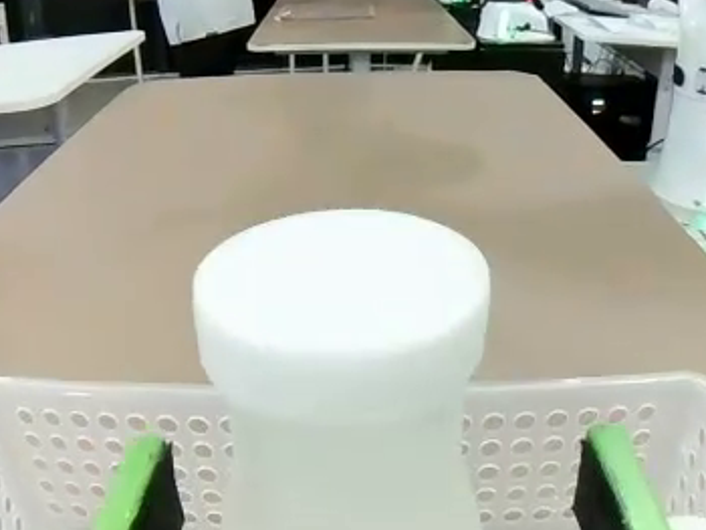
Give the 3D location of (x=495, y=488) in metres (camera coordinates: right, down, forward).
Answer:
(0.054, 0.086, 0.267)

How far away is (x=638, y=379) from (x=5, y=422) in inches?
9.45

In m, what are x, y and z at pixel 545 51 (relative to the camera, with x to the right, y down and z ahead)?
(0.517, -0.576, 1.866)

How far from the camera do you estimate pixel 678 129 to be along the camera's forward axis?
86.1 cm

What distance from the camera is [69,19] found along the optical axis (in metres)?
4.630

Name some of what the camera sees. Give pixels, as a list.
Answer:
- white cap (339,301)

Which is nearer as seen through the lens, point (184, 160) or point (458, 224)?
point (458, 224)

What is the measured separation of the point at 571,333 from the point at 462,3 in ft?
7.461

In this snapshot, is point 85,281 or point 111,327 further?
point 85,281

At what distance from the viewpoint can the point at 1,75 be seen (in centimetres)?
115.4

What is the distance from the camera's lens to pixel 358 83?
38.21 inches

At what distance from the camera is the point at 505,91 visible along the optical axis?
931 millimetres

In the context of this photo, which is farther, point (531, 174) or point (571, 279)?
point (531, 174)

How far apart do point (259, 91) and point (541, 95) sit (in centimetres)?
36.8

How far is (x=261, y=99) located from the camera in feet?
2.994

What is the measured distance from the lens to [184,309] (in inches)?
17.99

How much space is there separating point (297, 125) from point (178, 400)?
0.588 m

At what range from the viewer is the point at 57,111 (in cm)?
123.2
